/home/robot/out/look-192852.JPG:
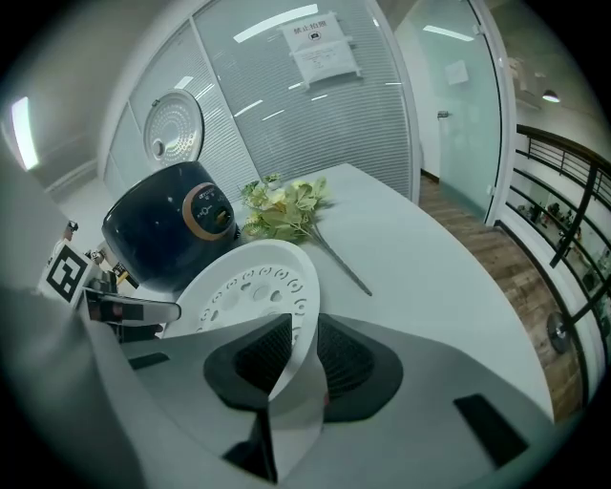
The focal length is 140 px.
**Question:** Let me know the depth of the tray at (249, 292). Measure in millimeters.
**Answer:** 193 mm

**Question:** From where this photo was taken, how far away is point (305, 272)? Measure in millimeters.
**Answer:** 138 mm

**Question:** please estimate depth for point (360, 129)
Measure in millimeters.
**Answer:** 715 mm

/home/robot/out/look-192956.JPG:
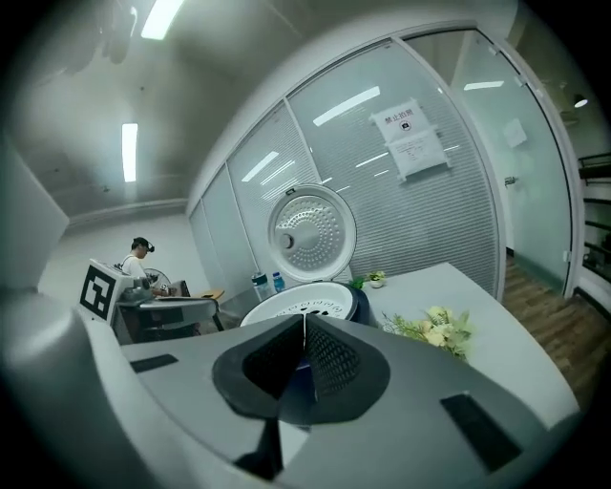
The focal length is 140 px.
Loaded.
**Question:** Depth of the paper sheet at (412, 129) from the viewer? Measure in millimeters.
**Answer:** 612 mm

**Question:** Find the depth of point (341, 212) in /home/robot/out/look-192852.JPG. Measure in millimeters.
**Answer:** 292 mm

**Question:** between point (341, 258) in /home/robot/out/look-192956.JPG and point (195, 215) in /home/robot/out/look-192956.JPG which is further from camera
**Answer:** Point (195, 215) in /home/robot/out/look-192956.JPG

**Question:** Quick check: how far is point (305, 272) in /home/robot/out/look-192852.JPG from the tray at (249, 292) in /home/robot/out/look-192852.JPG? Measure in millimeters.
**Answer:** 106 mm

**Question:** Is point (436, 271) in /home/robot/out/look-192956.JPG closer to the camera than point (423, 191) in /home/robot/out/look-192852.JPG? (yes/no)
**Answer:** Yes

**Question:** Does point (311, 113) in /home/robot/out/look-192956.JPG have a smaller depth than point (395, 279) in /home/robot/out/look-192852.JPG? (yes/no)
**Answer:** No

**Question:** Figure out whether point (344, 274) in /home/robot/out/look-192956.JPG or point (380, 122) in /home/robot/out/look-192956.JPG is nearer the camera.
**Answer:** Point (380, 122) in /home/robot/out/look-192956.JPG

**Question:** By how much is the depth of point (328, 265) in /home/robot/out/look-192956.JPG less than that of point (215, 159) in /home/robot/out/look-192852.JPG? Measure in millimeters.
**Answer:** 579 mm

